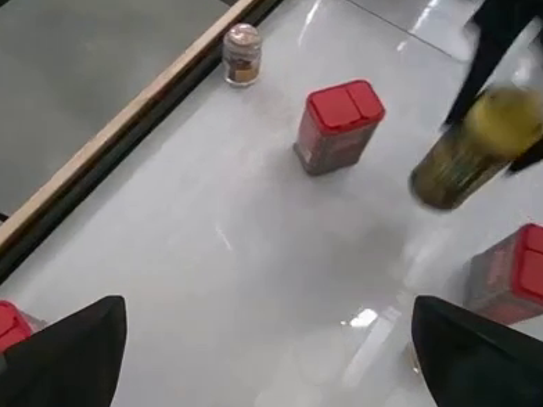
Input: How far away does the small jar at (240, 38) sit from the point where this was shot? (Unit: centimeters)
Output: Around 46.2cm.
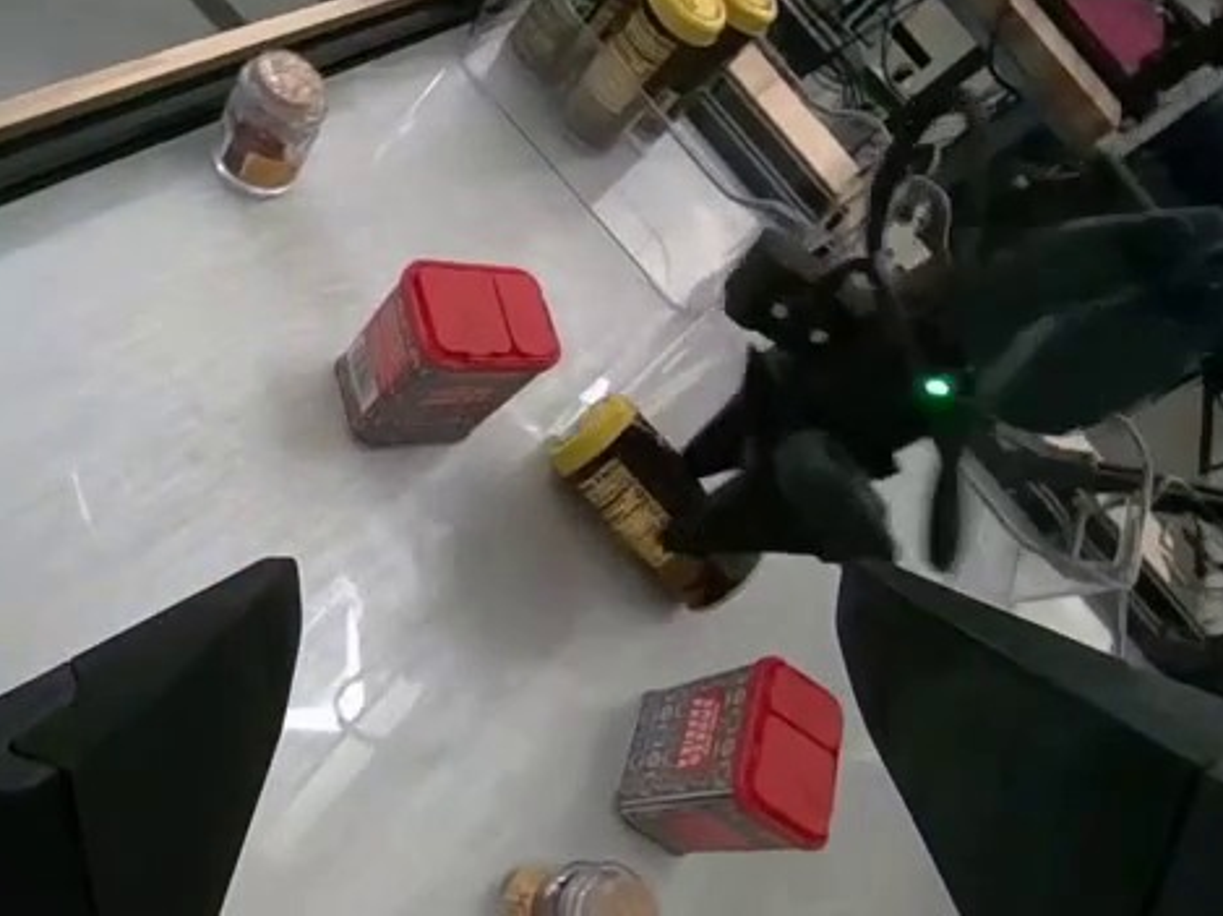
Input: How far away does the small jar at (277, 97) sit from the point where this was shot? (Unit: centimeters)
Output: Around 36.4cm.
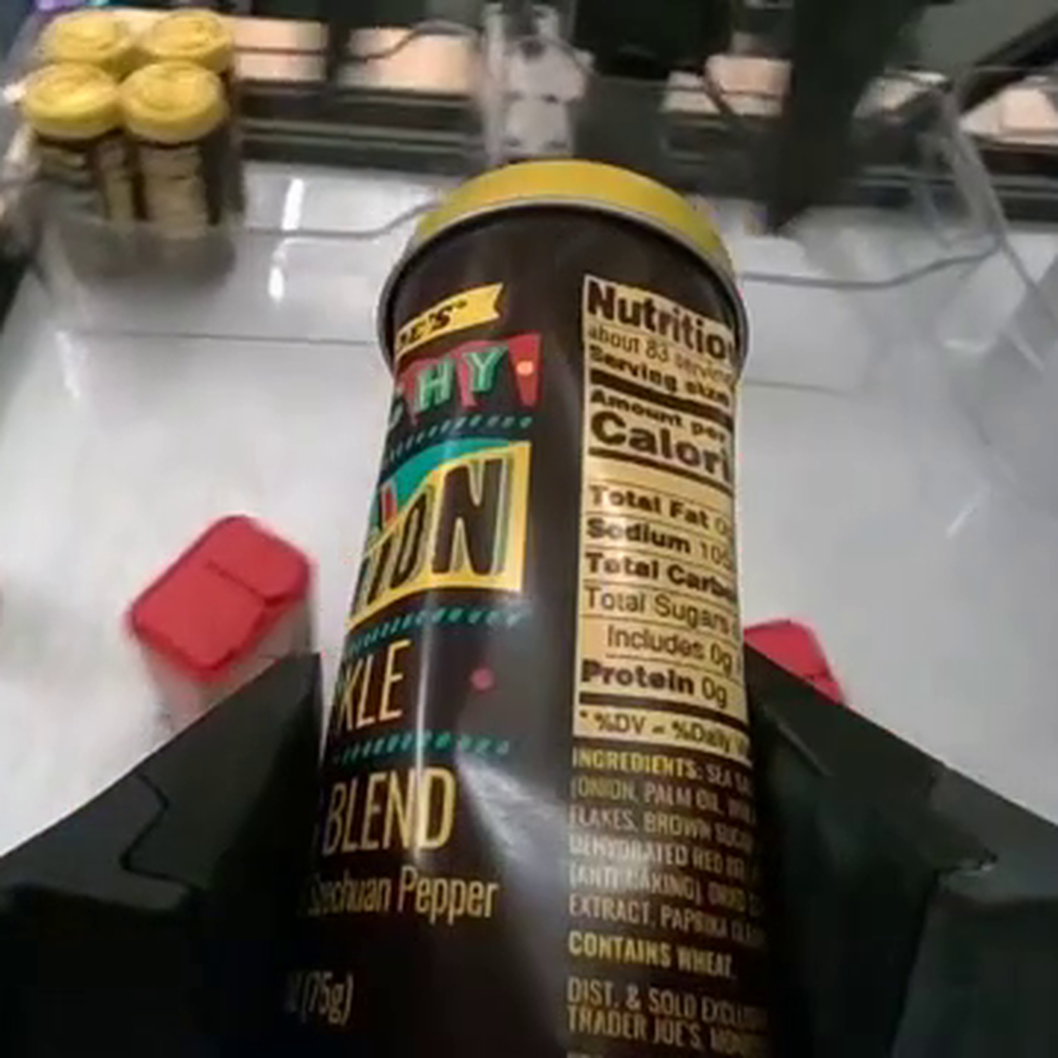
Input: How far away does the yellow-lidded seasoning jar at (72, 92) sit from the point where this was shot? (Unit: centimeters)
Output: Around 47.8cm.
